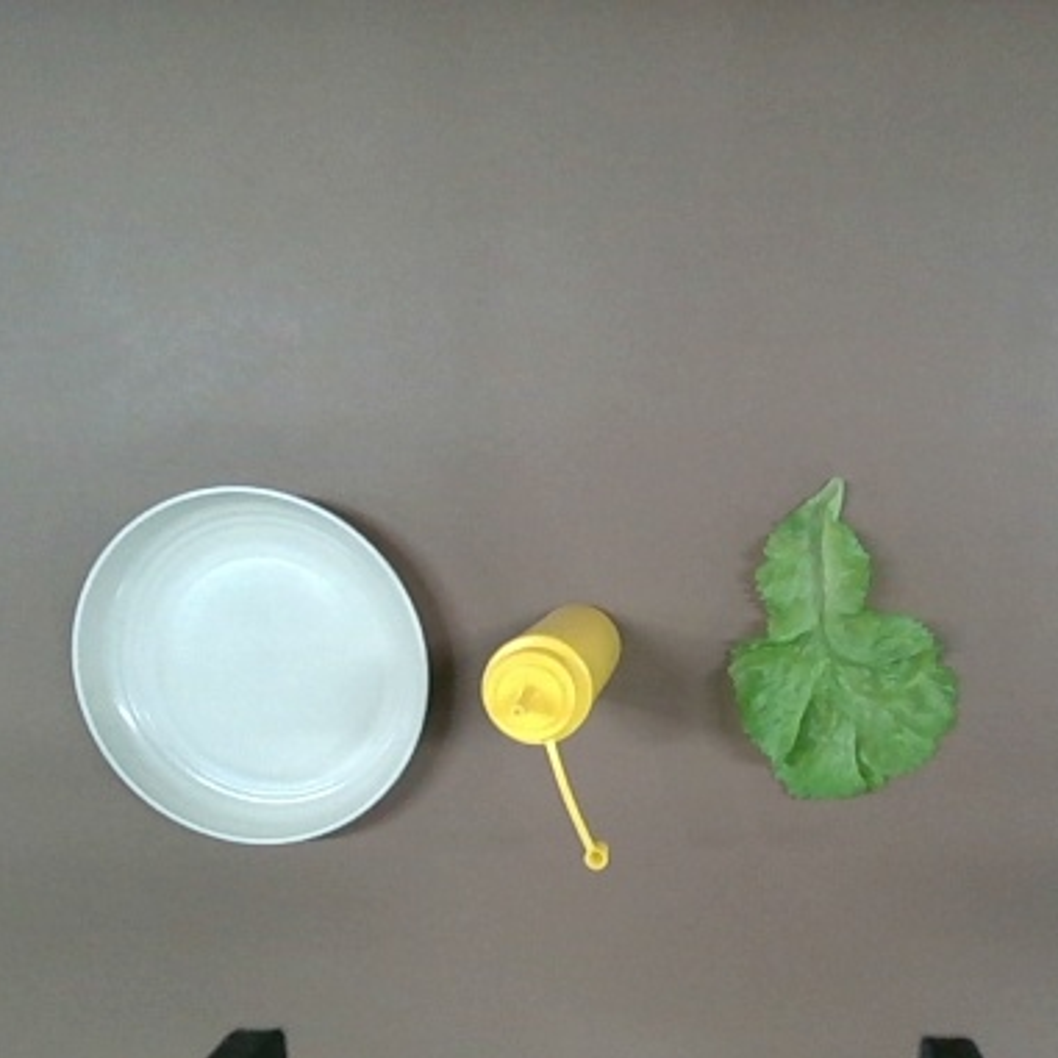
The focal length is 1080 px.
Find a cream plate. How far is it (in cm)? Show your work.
Position in the image: (248, 640)
Endpoints: (73, 665), (426, 665)
Span in the image = 426 - 73 = 353 px
Real span ≈ 19.5 cm
Distance = focal length × real span / span in the image = 1080 × 19.5 / 353 = 59.7 cm
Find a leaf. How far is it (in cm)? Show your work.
Position in the image: (848, 687)
Endpoints: (764, 555), (894, 775)
Span in the image = √((894 - 764)² + (775 - 555)²) = 256 px
Real span ≈ 14.0 cm
Distance = focal length × real span / span in the image = 1080 × 14.0 / 256 = 59.1 cm
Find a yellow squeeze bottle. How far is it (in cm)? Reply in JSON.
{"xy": [545, 681], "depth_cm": 44.3}
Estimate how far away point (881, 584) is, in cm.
58.4
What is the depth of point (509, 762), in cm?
61.1
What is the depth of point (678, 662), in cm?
59.6
